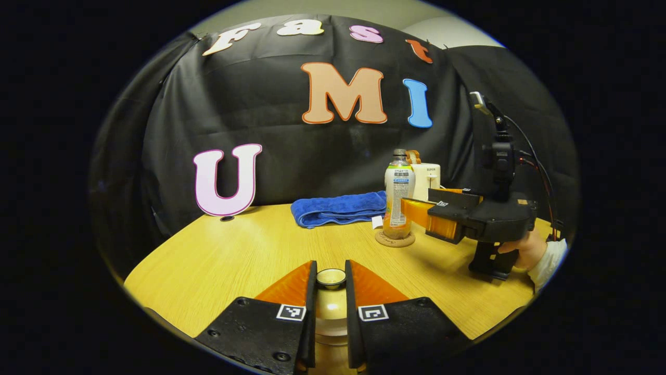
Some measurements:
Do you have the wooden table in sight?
yes

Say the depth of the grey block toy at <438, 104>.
I can't spot any grey block toy.

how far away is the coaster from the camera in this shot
Maybe 31.0 cm.

